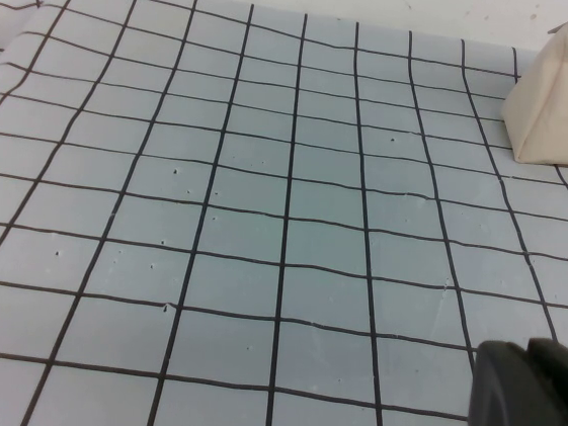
[request] Need depth of the point near column 562, row 101 from the camera.
[reply] 516 millimeters
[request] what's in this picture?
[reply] a pale surface covered with a grid of black lines, with a beige object at the upper right and part of a dark gripper at the lower right.
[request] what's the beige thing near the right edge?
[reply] it's only partly in view, but it looks like a plain beige object with a soft, bag-like shape.
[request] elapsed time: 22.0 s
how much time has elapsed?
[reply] 22.0 seconds have elapsed.
